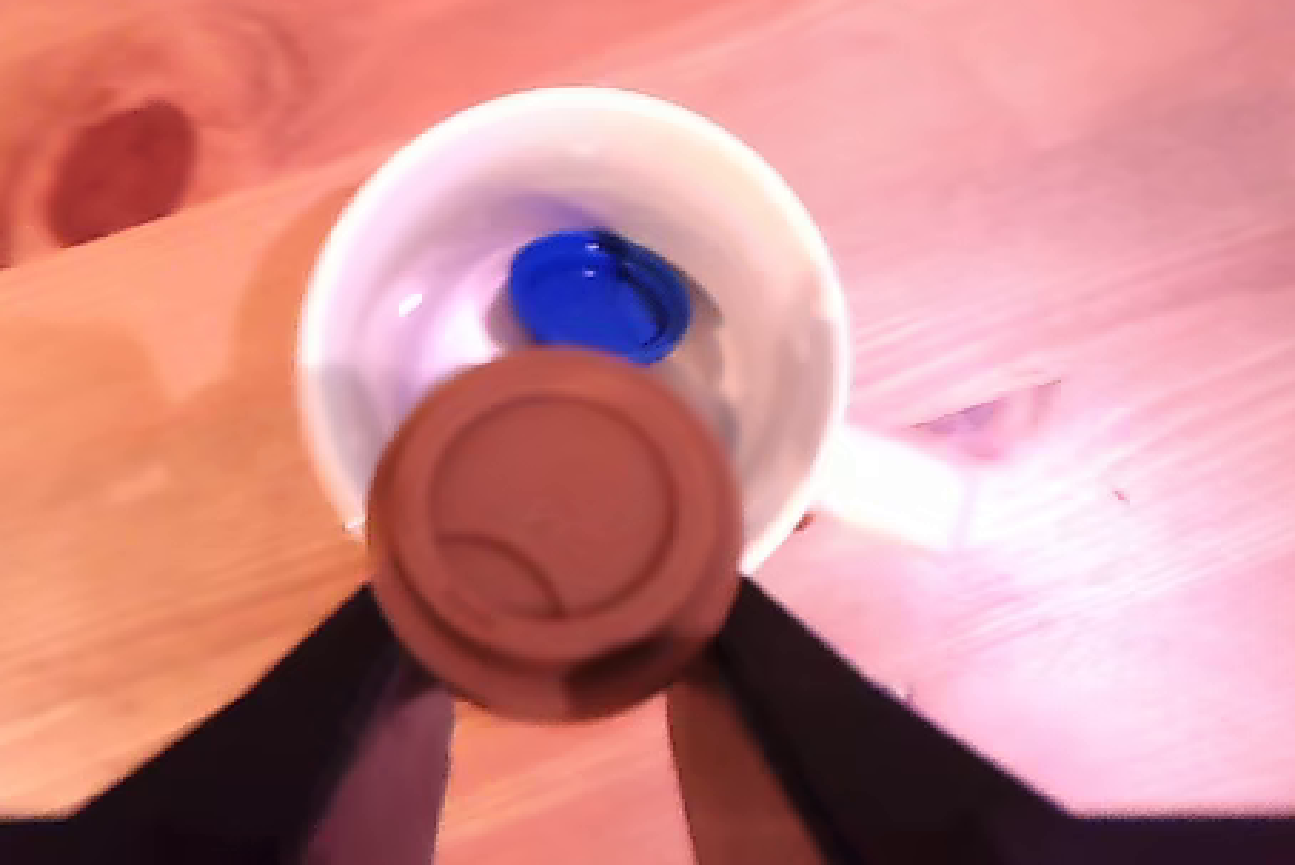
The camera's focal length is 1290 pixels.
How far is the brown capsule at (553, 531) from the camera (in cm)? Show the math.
True span ≈ 2.6 cm
Endpoints: (553, 349), (553, 720)
Span in the image = 720 − 349 = 371 px
Distance from the camera = focal length × true span ÷ span in the image = 1290 × 2.6 ÷ 371 = 9.0 cm
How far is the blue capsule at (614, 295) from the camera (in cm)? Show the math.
True span ≈ 3.8 cm
Endpoints: (508, 275), (693, 311)
Span in the image = √((693 − 508)² + (311 − 275)²) = 188 px
Distance from the camera = focal length × true span ÷ span in the image = 1290 × 3.8 ÷ 188 = 26.1 cm
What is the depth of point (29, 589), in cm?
27.9
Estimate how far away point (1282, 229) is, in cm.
27.2
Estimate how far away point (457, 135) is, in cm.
20.7
